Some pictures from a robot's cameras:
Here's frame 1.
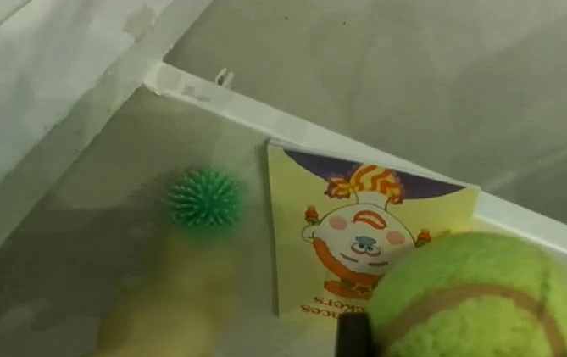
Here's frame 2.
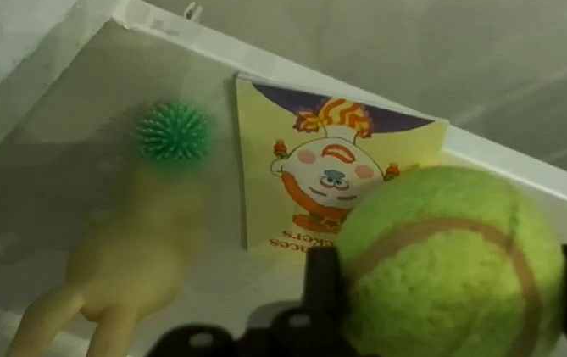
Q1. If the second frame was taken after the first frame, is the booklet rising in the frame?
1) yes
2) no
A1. 1) yes

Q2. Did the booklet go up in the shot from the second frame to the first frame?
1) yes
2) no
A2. 2) no

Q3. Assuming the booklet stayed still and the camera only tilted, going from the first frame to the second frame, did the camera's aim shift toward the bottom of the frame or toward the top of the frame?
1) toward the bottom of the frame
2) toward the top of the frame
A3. 1) toward the bottom of the frame

